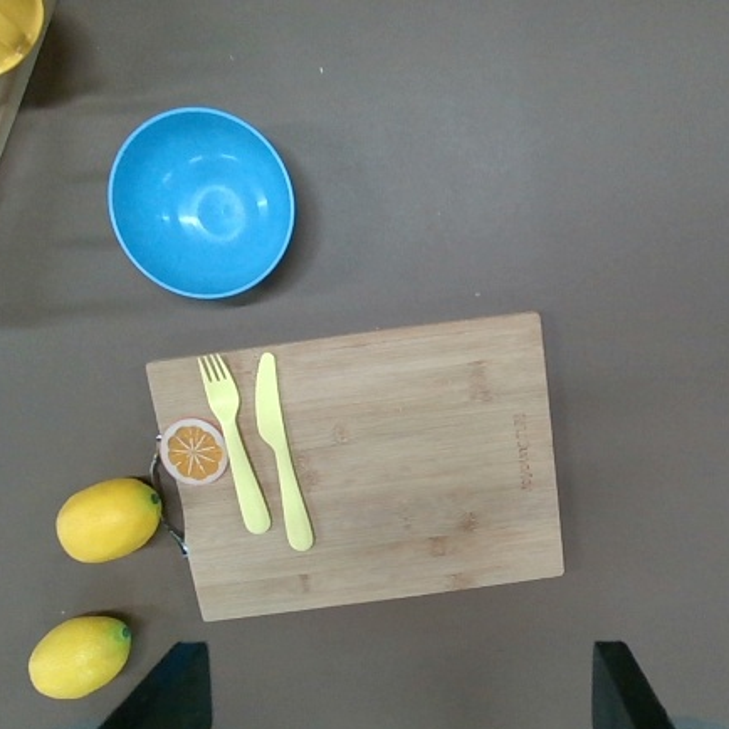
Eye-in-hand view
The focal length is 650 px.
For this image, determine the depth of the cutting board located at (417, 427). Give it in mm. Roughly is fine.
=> 554 mm
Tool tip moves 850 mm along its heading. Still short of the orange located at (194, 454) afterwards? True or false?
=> False
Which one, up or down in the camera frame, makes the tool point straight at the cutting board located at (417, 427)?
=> Up
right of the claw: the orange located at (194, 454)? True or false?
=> False
